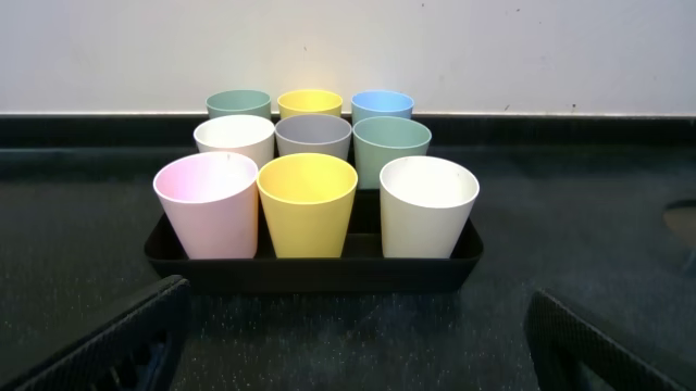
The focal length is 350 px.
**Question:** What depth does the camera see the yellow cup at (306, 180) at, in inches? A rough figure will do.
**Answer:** 12 in.

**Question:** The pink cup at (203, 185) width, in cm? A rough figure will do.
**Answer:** 7 cm.

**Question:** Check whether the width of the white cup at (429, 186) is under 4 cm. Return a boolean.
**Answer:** False

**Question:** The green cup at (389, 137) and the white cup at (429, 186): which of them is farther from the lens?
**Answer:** The green cup.

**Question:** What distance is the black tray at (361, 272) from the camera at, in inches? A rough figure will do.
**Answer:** 11 in.

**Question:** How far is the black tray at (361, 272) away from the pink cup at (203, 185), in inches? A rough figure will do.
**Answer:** 6 in.

